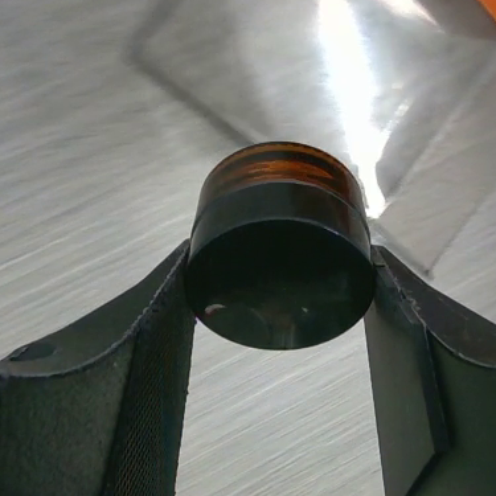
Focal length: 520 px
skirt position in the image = No skirt in view.
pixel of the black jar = (281, 250)
